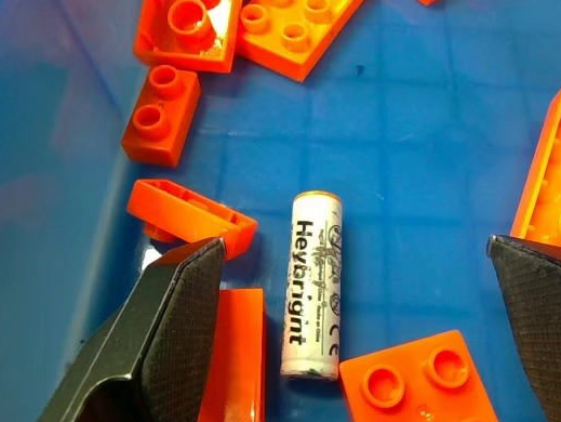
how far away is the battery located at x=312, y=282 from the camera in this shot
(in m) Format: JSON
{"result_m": 0.111}

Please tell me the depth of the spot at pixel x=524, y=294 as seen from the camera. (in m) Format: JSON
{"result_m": 0.086}

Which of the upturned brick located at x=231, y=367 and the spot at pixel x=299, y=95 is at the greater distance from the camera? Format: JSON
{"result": "spot at pixel x=299, y=95"}

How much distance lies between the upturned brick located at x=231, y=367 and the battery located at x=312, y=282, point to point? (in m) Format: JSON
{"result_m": 0.029}

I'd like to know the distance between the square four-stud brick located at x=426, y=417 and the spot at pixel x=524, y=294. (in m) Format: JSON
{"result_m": 0.036}

